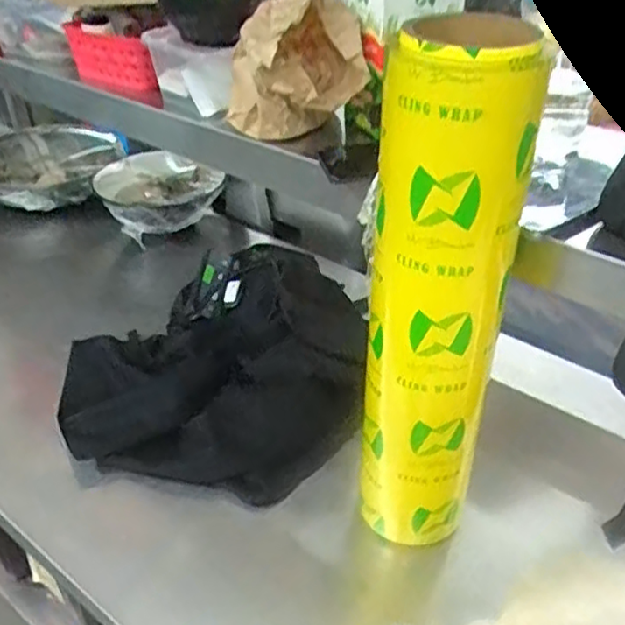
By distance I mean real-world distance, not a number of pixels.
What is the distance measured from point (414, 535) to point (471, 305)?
26.5 cm

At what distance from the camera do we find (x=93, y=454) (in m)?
0.719

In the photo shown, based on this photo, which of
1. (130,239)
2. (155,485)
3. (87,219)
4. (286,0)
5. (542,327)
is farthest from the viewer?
(87,219)

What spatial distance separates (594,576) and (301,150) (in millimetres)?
478

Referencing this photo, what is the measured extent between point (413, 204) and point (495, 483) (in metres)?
0.517

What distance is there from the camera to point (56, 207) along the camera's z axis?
1.190 metres

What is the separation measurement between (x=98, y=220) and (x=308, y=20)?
2.322 ft

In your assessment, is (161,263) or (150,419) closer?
(150,419)

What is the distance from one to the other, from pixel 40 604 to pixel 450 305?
45.72 inches

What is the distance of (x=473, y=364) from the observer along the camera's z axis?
1.719 ft

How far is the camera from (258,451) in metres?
0.713

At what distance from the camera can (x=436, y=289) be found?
469mm

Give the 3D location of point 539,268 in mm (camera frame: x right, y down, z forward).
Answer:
(205, -40, 603)

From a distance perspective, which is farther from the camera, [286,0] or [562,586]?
[286,0]

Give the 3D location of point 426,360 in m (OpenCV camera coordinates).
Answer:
(0.087, 0.037, 0.511)

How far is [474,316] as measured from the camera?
49.2 cm

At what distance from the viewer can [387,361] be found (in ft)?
1.759

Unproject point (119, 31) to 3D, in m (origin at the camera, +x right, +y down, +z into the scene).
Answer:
(-0.224, -0.326, 0.782)

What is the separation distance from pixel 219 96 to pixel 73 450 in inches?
16.59

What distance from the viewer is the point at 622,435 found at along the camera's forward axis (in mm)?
798

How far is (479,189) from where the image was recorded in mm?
427

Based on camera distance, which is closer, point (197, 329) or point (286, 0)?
point (286, 0)

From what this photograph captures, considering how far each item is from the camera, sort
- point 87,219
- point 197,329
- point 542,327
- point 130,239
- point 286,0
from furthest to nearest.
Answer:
1. point 87,219
2. point 130,239
3. point 542,327
4. point 197,329
5. point 286,0
